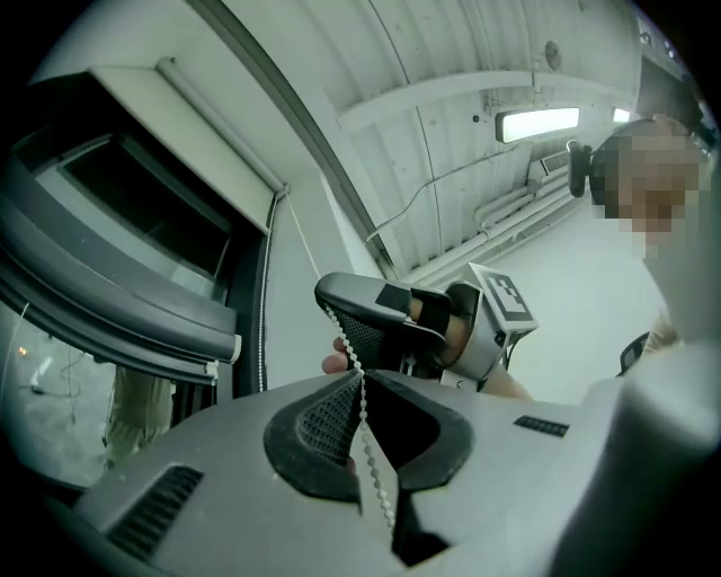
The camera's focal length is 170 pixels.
[INFO] closer to camera (the surface at (495,255) vs the surface at (323,300)): the surface at (323,300)
[INFO] closer to camera (the surface at (509,329) vs the surface at (459,153)): the surface at (509,329)
[INFO] closer to camera (the surface at (341,132) vs the surface at (412,323)): the surface at (412,323)
